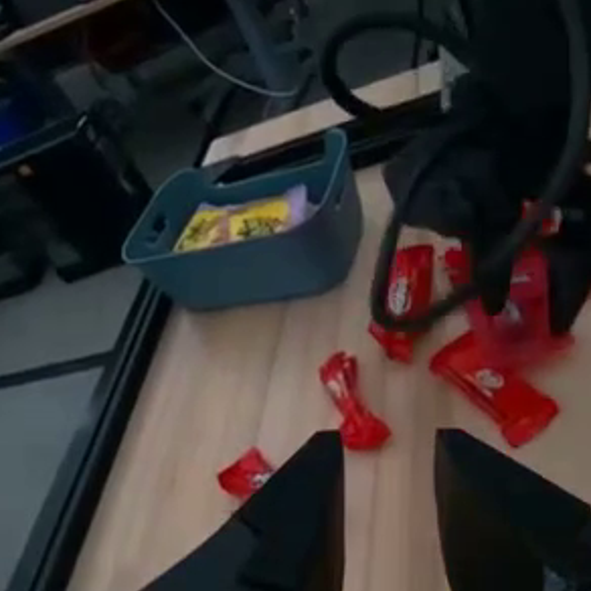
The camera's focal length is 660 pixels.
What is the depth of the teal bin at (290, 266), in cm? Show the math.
Physical size ≈ 20.4 cm
Edge pixels: (129, 264), (358, 202)
Size in pixels = √((358 − 129)² + (264 − 202)²) = 237 px
Depth = focal length × physical size / size in pixels = 660 × 20.4 / 237 = 56.8 cm
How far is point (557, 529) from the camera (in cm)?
7.0
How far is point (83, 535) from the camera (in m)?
0.48
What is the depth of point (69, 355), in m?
2.28
